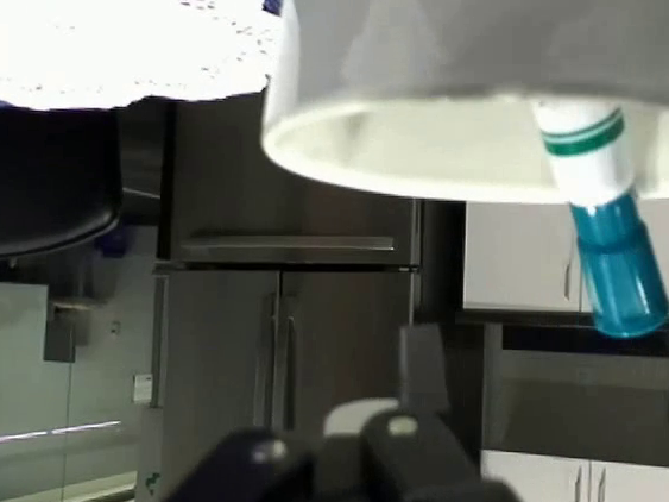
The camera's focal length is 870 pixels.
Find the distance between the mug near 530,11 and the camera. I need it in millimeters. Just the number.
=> 116
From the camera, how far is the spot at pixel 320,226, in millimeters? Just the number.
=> 2952
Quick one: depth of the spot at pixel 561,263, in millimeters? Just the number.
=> 2966
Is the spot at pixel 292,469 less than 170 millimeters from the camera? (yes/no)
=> Yes
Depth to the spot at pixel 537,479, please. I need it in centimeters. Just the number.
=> 321.8
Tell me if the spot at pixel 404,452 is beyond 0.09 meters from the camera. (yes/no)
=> Yes
